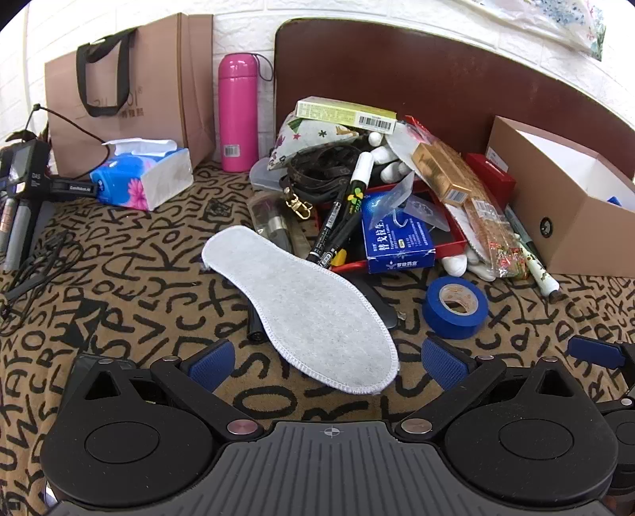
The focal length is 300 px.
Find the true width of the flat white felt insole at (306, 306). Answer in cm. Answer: Close to 7.4cm.
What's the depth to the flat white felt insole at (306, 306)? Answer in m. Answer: Roughly 0.219m.
